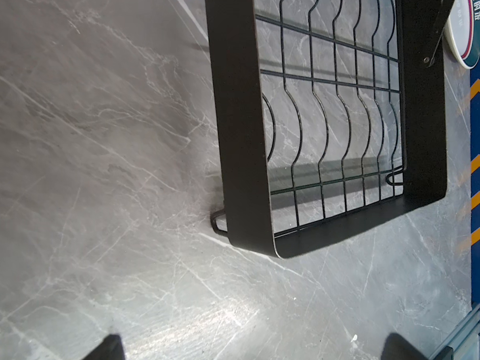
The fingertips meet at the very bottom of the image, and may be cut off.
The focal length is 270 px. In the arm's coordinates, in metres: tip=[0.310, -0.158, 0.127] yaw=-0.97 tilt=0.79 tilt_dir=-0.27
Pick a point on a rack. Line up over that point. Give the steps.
Rack: pixel (240, 129)
Where the gripper would land: (158, 277)
Gap right in the image ≈ 0.031 m
Gap up in the image ≈ 0.089 m
Image right, in the arm's axes = (cos(yaw), sin(yaw)) = (cos(-0.97), sin(-0.97)) = (0.565, -0.825)
Image up, in the arm's axes = (-sin(yaw), cos(yaw)) = (0.825, 0.565)
Move = gap right × image right + gap up × image up = 0.031 × (0.565, -0.825) + 0.089 × (0.825, 0.565) = (0.091, 0.025) m
Target = tip + move = (0.310, -0.158) + (0.091, 0.025) = (0.401, -0.133) m
Length of the move = √(0.091² + 0.025²) = 0.094 m
Already lined up (within 0.02 m)? 0.094 ≥ 0.02, so no
